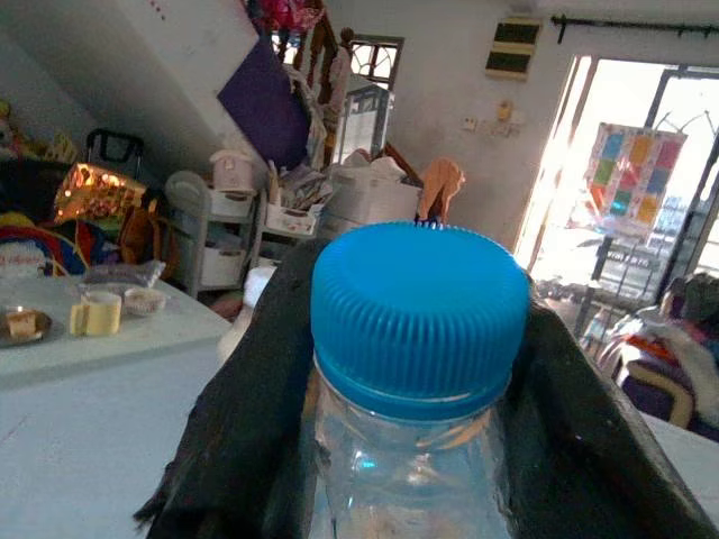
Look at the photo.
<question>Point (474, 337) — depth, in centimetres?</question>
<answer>5.9 cm</answer>
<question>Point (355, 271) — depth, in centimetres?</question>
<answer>6.5 cm</answer>
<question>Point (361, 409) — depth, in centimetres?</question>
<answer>6.3 cm</answer>
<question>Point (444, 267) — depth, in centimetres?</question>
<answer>6.6 cm</answer>
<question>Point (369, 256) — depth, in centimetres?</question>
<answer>6.7 cm</answer>
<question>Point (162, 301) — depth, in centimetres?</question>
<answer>116.0 cm</answer>
